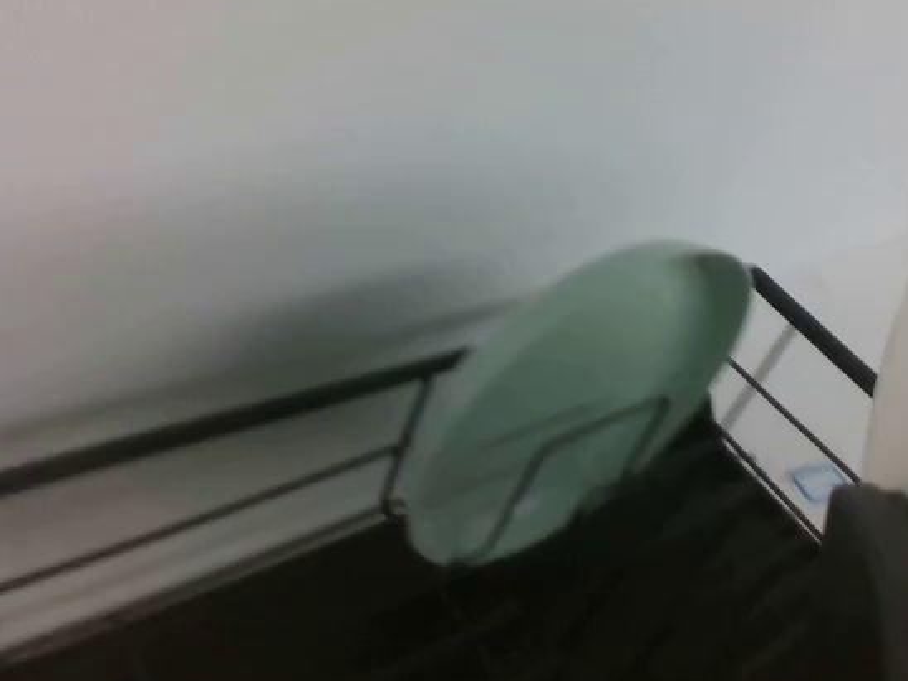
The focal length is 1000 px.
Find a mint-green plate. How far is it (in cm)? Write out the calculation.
Location: (574, 403)
Edge pixels: (405, 520), (743, 264)
Span in pixels = √((743 − 405)² + (520 − 264)²) = 424 px
Real span ≈ 18.8 cm
Depth = focal length × real span ÷ span in pixels = 1000 × 18.8 ÷ 424 = 44.3 cm
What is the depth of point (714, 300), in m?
0.482
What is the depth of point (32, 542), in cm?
42.4
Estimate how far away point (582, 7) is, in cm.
40.6
